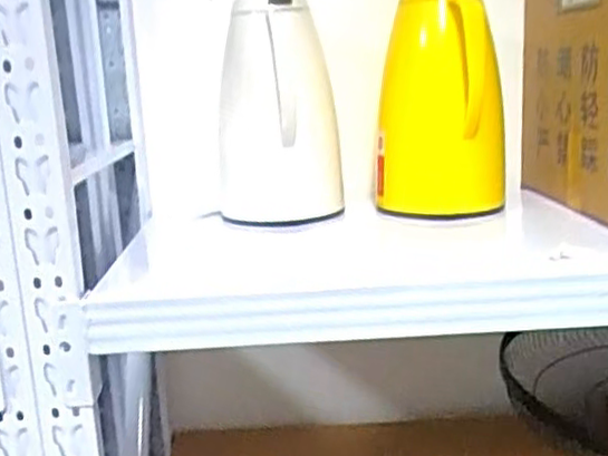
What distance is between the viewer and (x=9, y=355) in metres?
0.665

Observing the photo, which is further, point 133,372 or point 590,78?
point 133,372

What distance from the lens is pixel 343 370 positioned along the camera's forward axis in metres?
1.108

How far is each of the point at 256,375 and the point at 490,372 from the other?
0.322m

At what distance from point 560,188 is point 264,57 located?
1.260 feet

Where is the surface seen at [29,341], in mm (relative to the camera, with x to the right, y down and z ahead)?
(-240, 100, 664)

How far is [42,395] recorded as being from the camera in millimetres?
676

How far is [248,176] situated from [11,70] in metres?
0.424

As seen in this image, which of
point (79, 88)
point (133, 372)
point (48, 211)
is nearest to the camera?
point (48, 211)

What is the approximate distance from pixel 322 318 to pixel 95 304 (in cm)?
19.8

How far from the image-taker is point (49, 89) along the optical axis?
2.091ft

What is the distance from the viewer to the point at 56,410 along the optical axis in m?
0.679

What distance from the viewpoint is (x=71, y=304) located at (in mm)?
660

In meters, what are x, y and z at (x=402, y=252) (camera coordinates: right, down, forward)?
(0.126, 0.032, 0.998)

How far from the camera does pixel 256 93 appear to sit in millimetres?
924

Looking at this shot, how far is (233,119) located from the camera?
3.276 ft

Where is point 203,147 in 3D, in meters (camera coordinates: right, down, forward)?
(-0.133, -0.106, 1.020)

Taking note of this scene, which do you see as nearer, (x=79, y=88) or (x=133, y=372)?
(x=133, y=372)

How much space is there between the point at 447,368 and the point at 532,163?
0.970 ft

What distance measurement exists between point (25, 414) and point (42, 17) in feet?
1.134

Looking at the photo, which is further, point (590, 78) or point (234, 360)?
point (234, 360)

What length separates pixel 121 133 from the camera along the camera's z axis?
1050 mm

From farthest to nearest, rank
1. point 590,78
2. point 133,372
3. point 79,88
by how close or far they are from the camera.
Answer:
point 79,88 → point 133,372 → point 590,78
